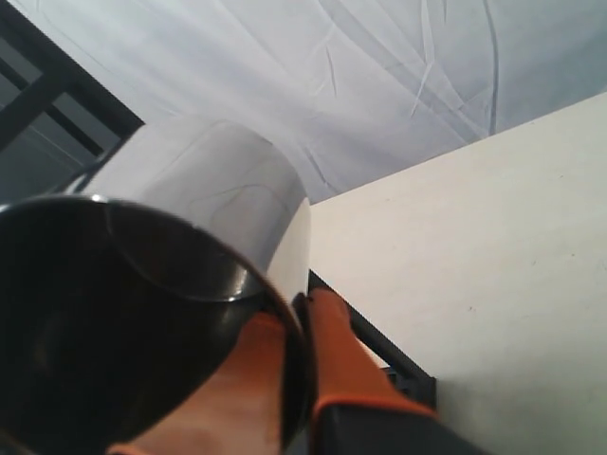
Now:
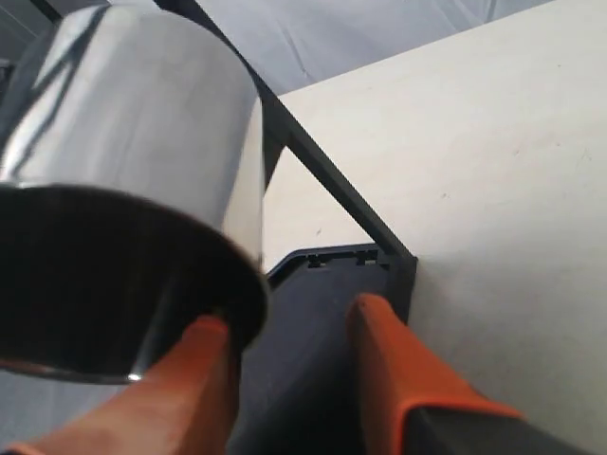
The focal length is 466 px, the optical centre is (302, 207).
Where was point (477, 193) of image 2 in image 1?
[498, 308]
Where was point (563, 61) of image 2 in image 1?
[566, 174]
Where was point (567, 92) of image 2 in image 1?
[574, 204]
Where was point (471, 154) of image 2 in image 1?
[488, 267]
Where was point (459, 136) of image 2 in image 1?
[475, 249]
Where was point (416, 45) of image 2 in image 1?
[429, 155]
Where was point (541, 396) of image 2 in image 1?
out of view
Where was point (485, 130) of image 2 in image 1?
[499, 242]
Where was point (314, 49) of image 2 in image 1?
[333, 163]
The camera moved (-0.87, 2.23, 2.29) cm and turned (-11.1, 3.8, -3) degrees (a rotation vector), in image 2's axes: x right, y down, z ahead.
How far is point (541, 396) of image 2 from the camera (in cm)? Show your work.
Match in image 1: out of view, so can't triangulate
Depth by eye ≈ 24.5 cm
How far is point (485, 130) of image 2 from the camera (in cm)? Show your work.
Match in image 1: (499, 242)
Lens distortion: small
With the camera's turn undone = (499, 242) rotated by (11.1, -3.8, 3) degrees = (464, 161)
Disparity in y = 161 - 130 = 31 px
Pixels from centre = 161 - 207 = -46 px
Depth = (focal length * move down - pixels from centre * move ahead) / disparity = (466 * 2.23 - (-46) * 2.29) / 31 = (1039.18 - (-105.34)) / 31 = 1144.52 / 31 = 36.9 cm
